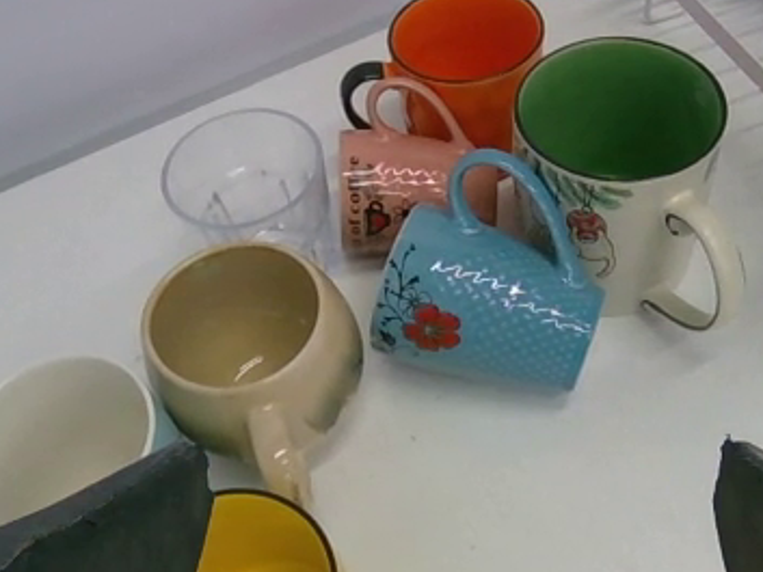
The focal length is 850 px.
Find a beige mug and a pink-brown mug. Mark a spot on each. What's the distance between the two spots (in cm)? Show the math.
Beige mug: pixel (249, 335), depth ≈ 43.1 cm
Pink-brown mug: pixel (392, 169), depth ≈ 45.8 cm
Offset across the image ≈ 11.5 cm
Depth offset = 45.8 - 43.1 = 2.7 cm
Distance = sqrt(offset across the image^2 + depth offset^2) = sqrt(11.5^2 + 2.7^2) = 11.8 cm
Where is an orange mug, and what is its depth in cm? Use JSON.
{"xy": [470, 39], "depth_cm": 52.3}
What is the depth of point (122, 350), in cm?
48.7
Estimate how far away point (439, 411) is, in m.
0.45
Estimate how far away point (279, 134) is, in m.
0.46
